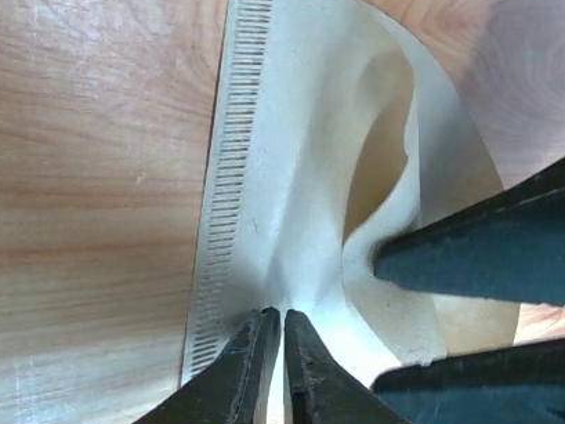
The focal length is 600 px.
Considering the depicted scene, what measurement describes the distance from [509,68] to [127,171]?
0.356 feet

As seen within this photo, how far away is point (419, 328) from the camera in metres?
0.194

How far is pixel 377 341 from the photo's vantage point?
18.8cm

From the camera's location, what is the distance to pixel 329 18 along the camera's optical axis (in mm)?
120

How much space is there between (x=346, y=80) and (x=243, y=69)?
0.087 ft

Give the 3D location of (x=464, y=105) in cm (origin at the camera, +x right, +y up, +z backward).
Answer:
(4.8, 2.8, -15.9)

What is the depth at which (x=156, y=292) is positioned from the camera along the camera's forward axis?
127 mm

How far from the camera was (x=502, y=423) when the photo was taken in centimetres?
11.9

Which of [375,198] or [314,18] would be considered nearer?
[314,18]

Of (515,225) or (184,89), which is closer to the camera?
(184,89)

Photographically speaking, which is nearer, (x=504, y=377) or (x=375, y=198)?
(x=504, y=377)

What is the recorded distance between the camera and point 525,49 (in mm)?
163

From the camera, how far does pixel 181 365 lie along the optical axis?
141 mm

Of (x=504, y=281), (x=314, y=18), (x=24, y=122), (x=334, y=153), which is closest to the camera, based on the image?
(x=24, y=122)

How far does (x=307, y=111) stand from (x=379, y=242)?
1.94 inches

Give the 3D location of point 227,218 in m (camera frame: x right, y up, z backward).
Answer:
(-0.012, -0.002, -0.128)

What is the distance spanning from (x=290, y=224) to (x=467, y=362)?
4.9 centimetres

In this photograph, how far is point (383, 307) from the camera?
7.02 inches

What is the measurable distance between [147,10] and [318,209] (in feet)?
0.206

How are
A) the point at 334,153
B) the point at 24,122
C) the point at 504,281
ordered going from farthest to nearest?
the point at 504,281
the point at 334,153
the point at 24,122

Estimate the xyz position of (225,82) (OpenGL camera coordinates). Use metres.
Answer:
(-0.011, 0.024, -0.113)

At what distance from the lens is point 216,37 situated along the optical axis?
0.108 m

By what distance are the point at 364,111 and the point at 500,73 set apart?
0.049 meters
